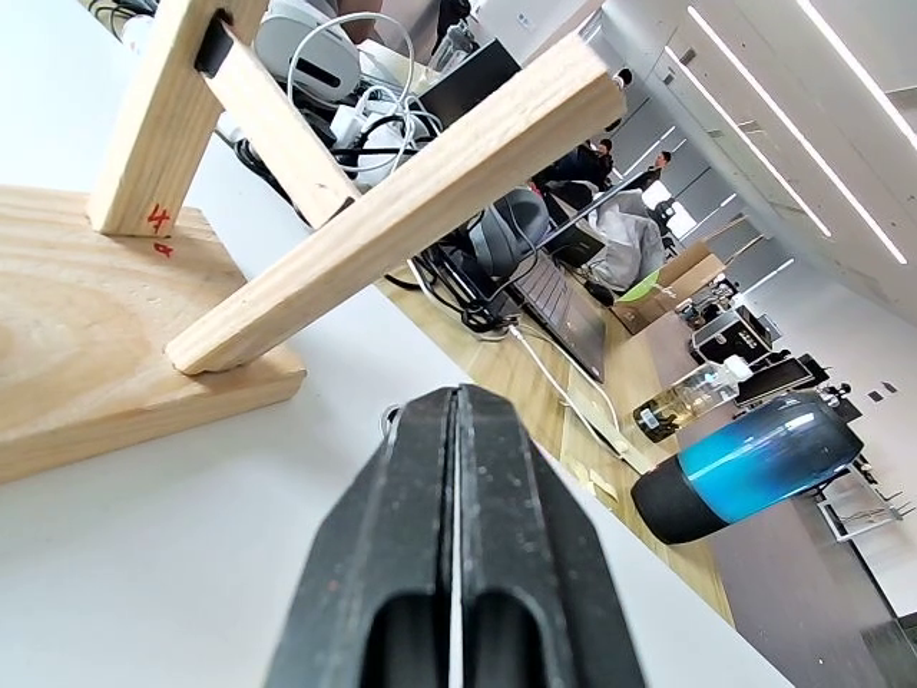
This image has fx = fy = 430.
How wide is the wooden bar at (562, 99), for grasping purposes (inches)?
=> 1.0 inches.
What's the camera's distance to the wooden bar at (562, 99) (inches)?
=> 4.5 inches.
